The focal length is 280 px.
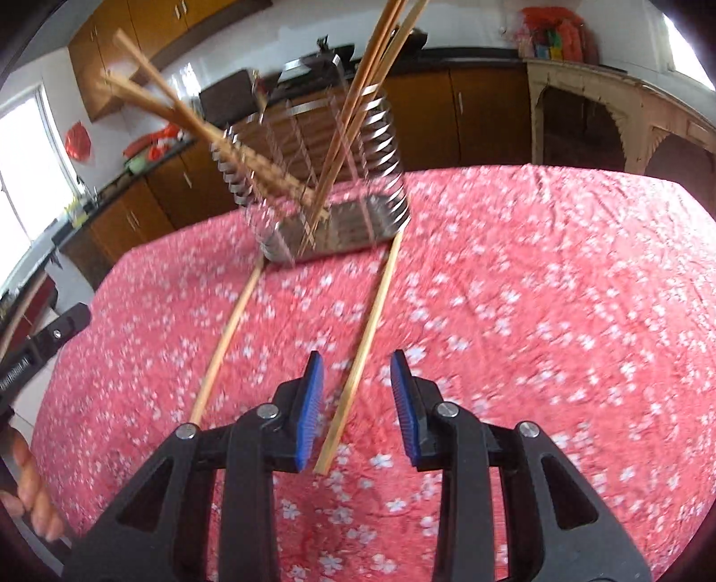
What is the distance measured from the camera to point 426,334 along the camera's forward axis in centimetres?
16.4

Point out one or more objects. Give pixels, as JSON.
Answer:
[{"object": "wire metal utensil basket", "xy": [353, 223]}, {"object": "pale wooden side table", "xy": [626, 103]}]

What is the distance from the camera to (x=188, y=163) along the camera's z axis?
126.1 cm

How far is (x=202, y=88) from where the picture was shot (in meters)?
1.348

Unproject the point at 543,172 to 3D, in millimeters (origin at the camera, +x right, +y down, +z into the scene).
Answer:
(246, -157, 276)

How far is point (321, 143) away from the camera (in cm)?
17.8

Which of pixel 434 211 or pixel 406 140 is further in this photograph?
pixel 406 140

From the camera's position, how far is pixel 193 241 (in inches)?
14.17

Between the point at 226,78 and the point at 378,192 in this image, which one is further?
the point at 226,78

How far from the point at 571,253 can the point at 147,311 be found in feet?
1.491

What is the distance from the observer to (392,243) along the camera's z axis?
23.5cm

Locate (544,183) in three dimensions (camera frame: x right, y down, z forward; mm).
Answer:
(226, -131, 255)

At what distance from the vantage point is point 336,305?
200 mm

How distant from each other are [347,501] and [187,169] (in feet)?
5.760

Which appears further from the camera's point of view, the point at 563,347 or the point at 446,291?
the point at 446,291

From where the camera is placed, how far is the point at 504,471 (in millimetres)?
60

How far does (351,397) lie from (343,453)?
0.106ft

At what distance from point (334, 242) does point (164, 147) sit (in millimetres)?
2086
